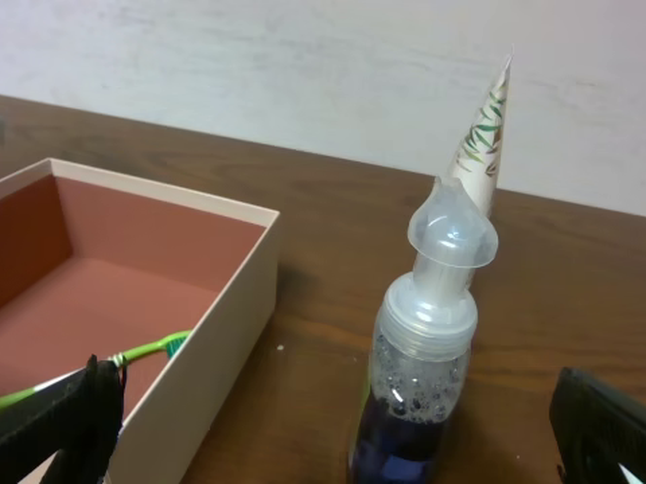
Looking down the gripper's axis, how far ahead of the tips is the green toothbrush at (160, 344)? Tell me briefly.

7 inches or so.

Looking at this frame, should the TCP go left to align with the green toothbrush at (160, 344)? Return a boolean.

true

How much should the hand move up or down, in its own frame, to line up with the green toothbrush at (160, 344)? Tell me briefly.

The gripper should go 5 inches down.

